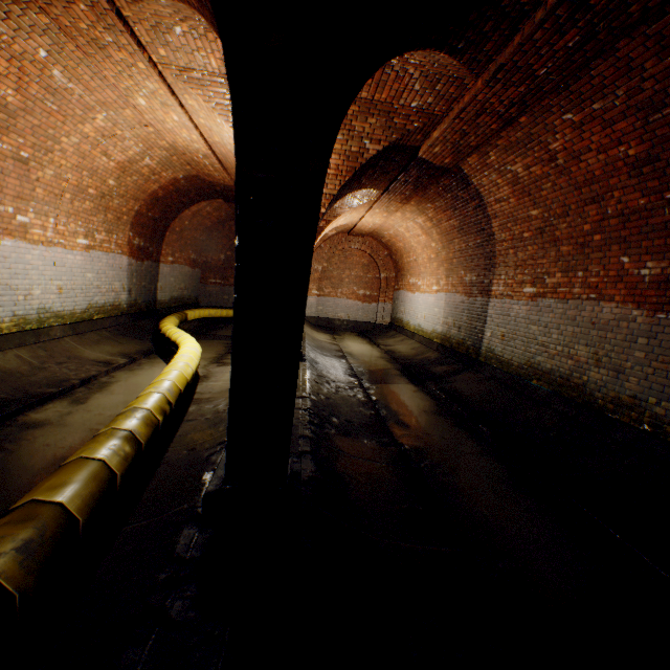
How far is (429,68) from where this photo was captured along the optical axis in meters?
4.03

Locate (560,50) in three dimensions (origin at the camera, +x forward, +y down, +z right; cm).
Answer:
(341, -290, 230)

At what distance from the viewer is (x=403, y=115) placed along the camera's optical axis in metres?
5.11

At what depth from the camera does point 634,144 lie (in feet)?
13.6

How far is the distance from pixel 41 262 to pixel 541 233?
9.51 m

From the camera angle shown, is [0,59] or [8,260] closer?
[0,59]

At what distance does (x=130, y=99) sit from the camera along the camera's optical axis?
5426 mm

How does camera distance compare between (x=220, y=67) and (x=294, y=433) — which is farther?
(x=220, y=67)

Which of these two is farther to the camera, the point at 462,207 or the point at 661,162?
the point at 462,207

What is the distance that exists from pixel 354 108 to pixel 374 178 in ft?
8.84

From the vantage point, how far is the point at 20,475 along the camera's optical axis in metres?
3.21

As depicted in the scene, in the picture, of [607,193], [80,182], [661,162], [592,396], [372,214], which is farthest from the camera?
[372,214]

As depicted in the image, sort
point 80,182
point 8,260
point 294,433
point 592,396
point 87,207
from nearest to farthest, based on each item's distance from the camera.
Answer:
point 294,433
point 592,396
point 8,260
point 80,182
point 87,207

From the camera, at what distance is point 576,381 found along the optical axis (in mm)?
5527

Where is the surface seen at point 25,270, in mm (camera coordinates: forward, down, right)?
(6035, -1160, -5573)

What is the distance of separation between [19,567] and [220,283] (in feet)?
52.8

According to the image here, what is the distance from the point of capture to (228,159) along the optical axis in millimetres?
7797

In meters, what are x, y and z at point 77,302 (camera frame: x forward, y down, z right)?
(7.54, -0.74, -5.78)

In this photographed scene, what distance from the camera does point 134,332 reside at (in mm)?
9219

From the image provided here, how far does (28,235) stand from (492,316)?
9.62m

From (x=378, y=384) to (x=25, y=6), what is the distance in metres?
7.74

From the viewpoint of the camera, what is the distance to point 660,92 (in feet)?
11.7

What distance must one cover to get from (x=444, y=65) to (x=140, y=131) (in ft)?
19.3
